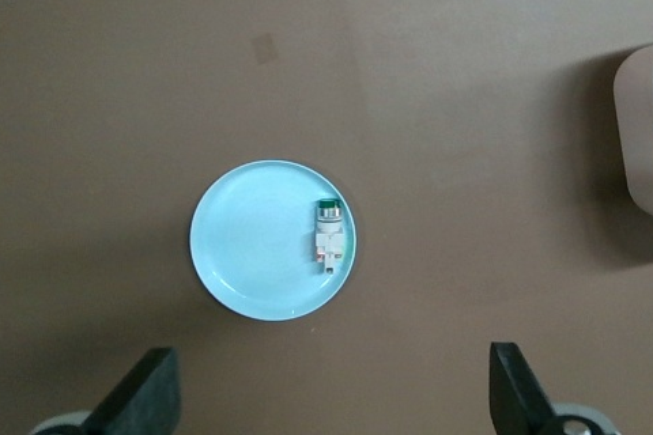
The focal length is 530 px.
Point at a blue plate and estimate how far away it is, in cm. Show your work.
Location: (252, 227)
Endpoints: (191, 240), (355, 240)
Apparent span = 355 − 191 = 164 px
Physical span ≈ 18.4 cm
Depth = focal length × physical span ÷ apparent span = 530 × 18.4 ÷ 164 = 59.5 cm
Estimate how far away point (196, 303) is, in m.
0.608
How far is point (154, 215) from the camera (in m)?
0.595
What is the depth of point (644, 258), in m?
0.633
